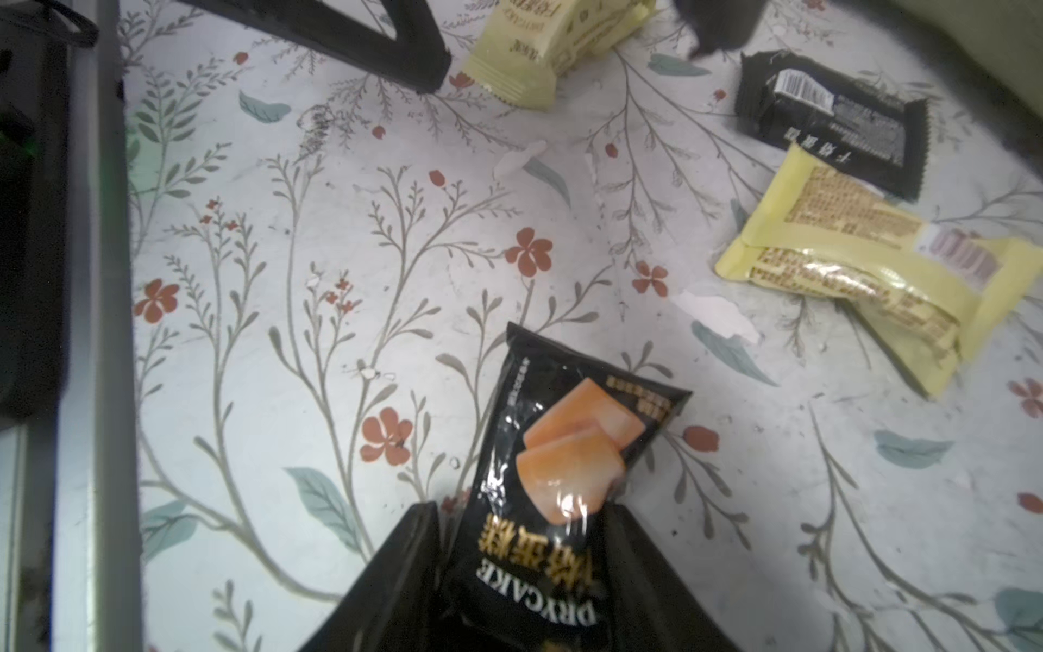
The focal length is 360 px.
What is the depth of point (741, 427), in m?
0.117
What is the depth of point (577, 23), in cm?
16.3
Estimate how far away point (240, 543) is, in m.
0.097
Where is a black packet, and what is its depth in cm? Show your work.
Location: (805, 105)
Edge pixels: (739, 87), (926, 153)
Apparent size = sqrt((926 - 739)**2 + (153 - 87)**2) = 198 px
Real size ~ 8.7 cm
Depth = focal length * real size / apparent size = 360 * 8.7 / 198 = 15.8 cm
